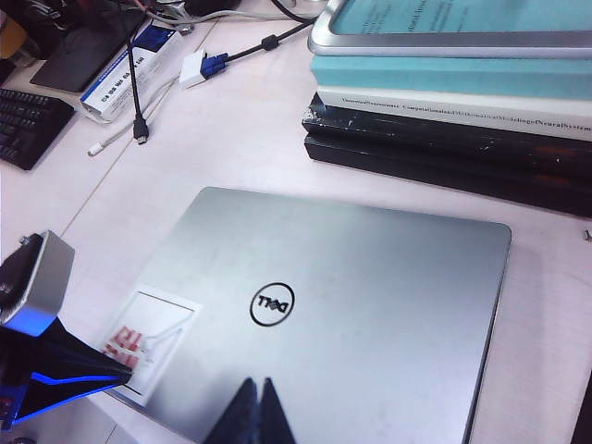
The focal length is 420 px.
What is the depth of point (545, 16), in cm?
30.2
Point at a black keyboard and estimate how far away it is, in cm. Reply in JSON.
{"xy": [33, 119], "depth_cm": 72.9}
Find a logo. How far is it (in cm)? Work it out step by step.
Pixel: (272, 302)
Endpoints: (255, 321), (289, 287)
Span in pixels = sqrt((289 - 255)**2 + (321 - 287)**2) = 48 px
Physical span ~ 4.2 cm
Depth = focal length * physical span / span in pixels = 420 * 4.2 / 48 = 36.8 cm
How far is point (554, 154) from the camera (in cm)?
30.6
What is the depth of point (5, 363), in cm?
26.7
